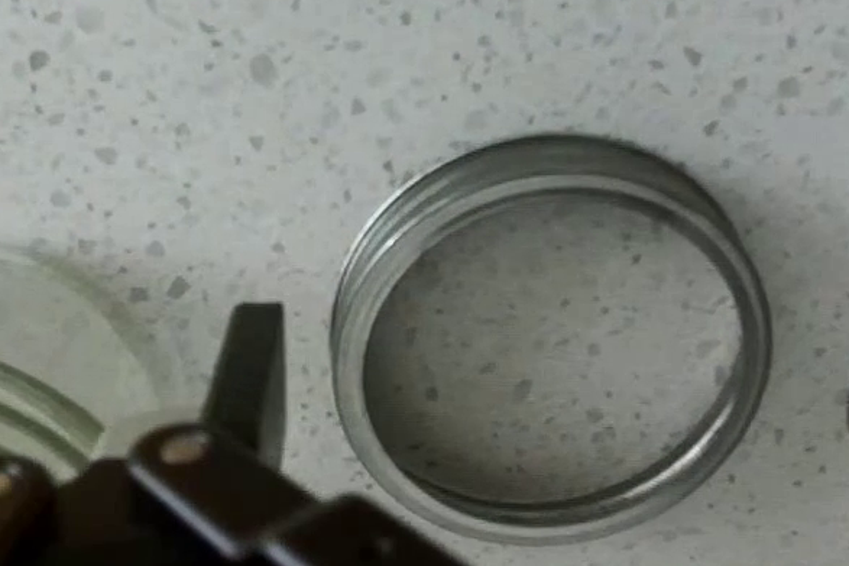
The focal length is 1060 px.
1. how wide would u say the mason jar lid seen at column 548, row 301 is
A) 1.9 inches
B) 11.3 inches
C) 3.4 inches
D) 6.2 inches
C
